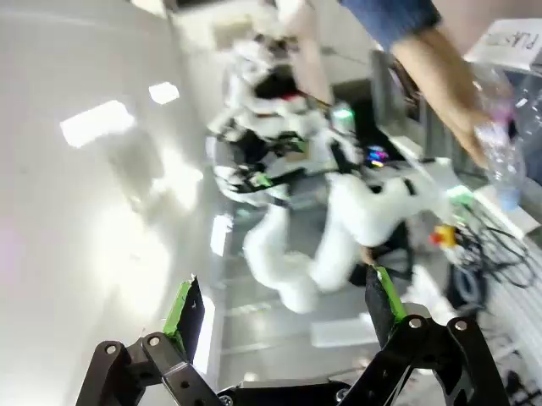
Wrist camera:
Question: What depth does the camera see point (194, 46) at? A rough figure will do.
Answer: 472 cm

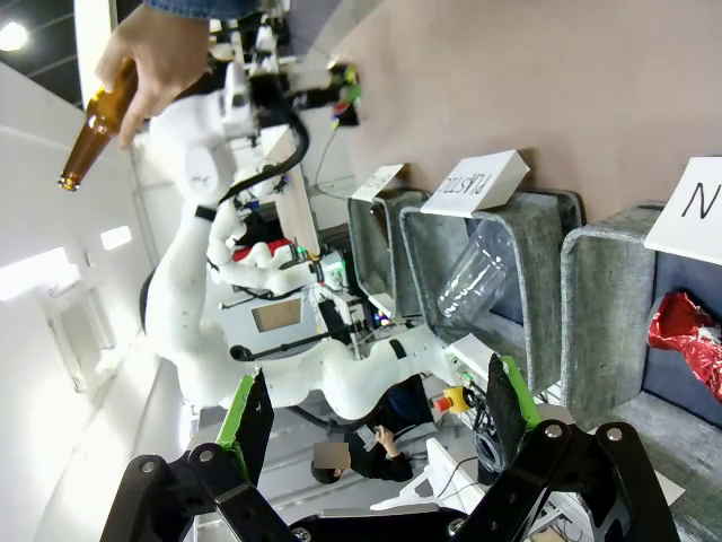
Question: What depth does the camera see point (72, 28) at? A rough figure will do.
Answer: 344 cm

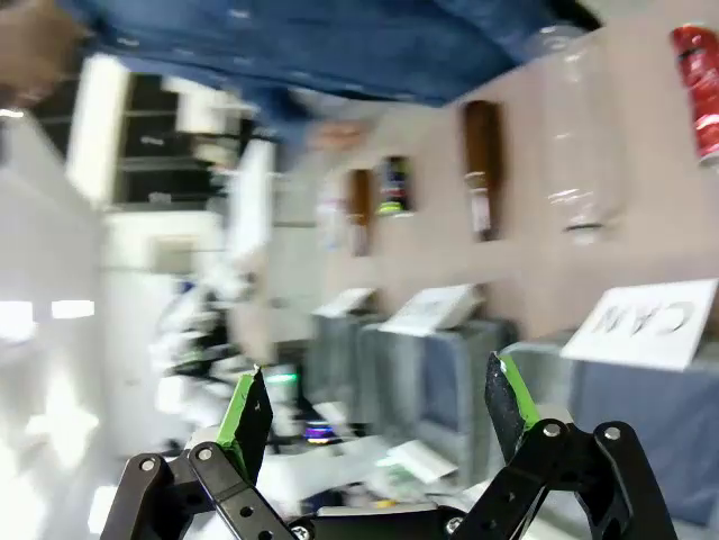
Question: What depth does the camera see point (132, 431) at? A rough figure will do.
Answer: 463 cm

